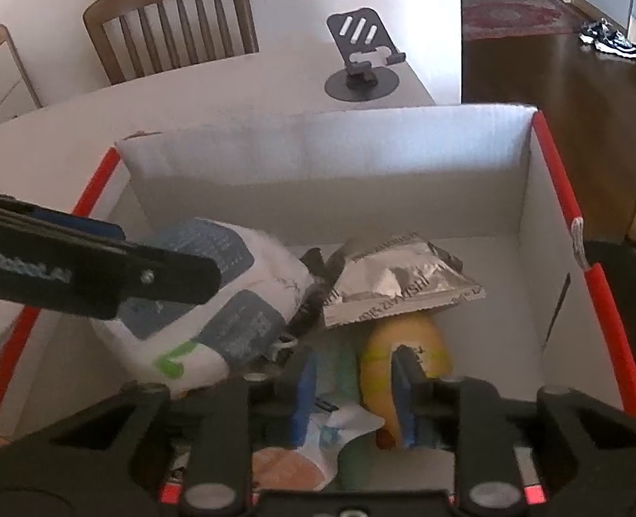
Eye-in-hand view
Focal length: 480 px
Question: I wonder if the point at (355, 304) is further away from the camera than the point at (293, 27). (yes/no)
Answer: no

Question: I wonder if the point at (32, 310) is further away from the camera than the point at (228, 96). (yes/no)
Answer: no

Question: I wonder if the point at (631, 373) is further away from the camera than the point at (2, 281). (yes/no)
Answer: yes

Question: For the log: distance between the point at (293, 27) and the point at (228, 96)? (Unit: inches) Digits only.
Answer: 31.3

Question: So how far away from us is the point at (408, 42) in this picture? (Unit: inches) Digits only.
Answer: 49.2

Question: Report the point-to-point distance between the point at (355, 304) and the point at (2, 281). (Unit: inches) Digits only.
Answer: 7.2

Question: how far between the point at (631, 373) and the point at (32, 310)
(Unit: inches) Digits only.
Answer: 10.8

